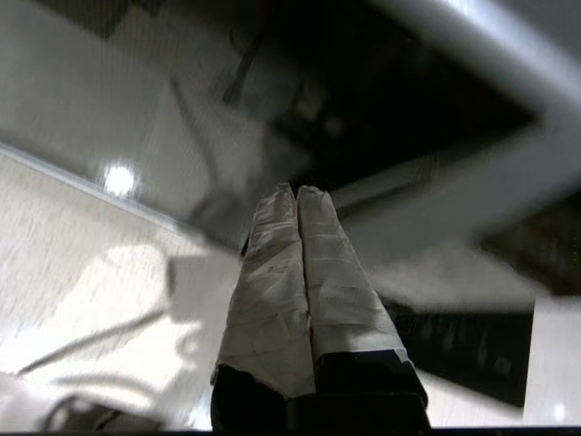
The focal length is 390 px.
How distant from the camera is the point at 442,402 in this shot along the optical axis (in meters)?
0.397

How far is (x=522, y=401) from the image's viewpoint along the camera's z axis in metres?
0.448

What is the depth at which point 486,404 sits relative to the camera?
42.3cm

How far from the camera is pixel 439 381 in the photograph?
15.66 inches
